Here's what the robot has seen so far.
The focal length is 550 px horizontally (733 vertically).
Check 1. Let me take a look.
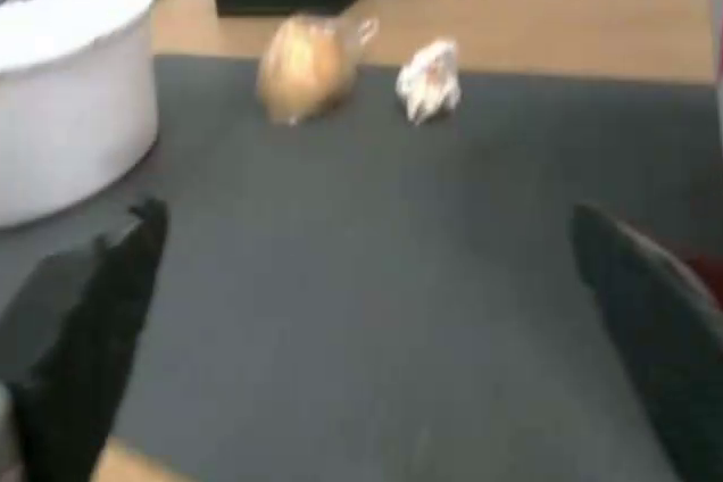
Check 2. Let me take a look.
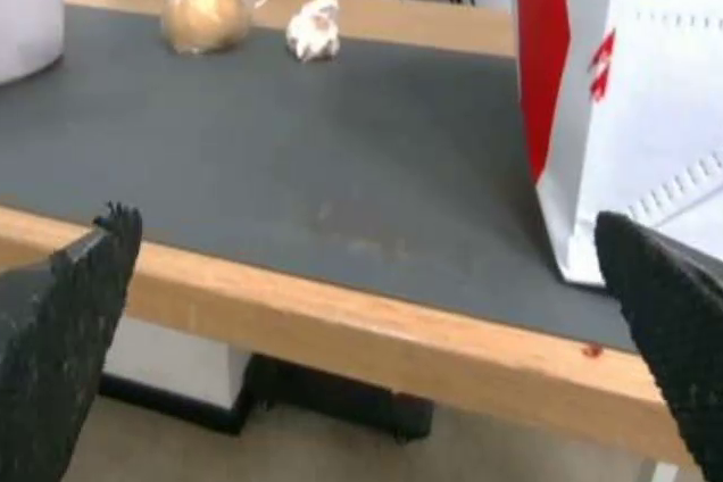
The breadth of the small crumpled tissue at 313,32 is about 5.4cm.
